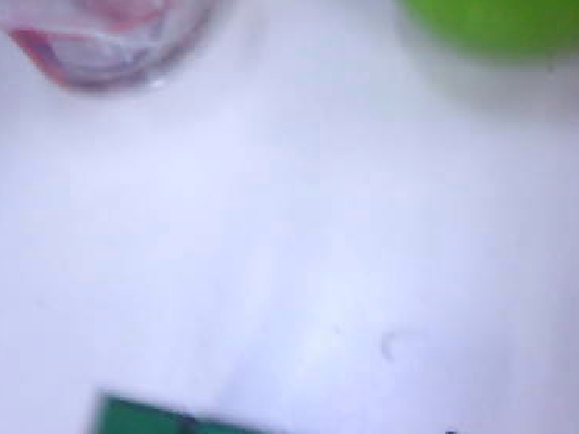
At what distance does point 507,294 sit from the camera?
7.22 inches

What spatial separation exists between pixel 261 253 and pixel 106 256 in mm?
47

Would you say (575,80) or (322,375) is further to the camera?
(575,80)

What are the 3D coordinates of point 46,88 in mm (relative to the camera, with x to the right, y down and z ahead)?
(-84, -45, 238)

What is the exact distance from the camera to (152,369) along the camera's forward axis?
19.1cm

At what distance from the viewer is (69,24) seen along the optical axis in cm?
20.3

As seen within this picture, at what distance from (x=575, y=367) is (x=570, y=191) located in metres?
0.045

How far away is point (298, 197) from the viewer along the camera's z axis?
20.4 centimetres

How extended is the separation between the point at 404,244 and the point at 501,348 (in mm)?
35

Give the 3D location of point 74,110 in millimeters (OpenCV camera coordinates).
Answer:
(-72, -36, 232)

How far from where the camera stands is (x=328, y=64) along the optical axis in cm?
22.1

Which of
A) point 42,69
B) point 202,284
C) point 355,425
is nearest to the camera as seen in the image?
point 355,425

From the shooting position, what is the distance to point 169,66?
0.755 feet

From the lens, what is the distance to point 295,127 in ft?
0.701

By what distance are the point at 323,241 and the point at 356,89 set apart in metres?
0.050

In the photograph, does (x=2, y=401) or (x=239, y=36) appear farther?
(x=239, y=36)

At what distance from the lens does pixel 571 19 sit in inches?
7.19

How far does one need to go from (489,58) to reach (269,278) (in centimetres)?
9.0

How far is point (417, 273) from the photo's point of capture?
18.9 cm

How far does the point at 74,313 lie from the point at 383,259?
88mm

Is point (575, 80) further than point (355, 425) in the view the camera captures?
Yes

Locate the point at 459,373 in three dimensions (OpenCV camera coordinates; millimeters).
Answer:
(40, 37, 178)

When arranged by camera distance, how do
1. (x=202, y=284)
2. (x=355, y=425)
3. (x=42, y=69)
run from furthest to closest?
(x=42, y=69)
(x=202, y=284)
(x=355, y=425)
